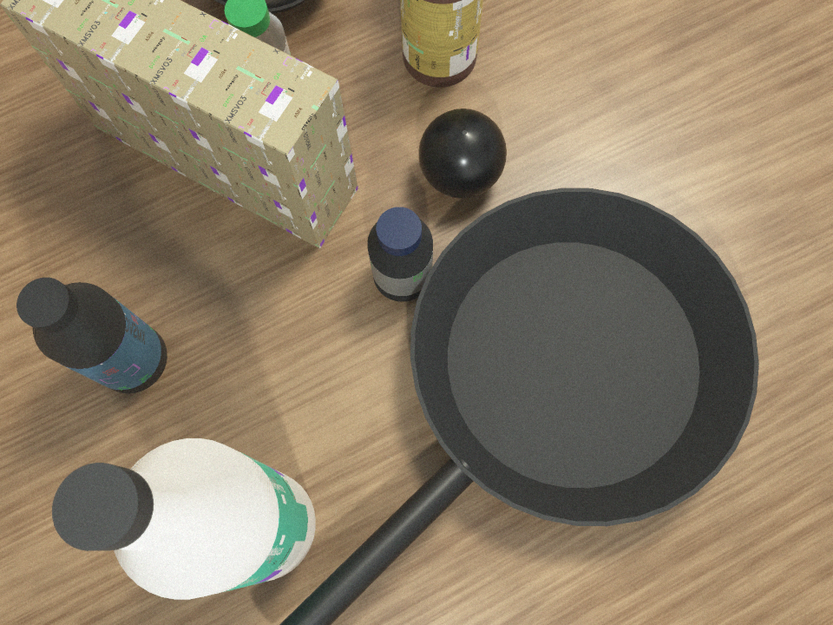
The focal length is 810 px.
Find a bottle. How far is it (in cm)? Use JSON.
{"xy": [188, 518], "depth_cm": 33.9}
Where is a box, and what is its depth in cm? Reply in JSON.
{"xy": [203, 102], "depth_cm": 48.5}
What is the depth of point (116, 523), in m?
0.279
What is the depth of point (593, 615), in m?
0.552
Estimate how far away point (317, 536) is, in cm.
56.8
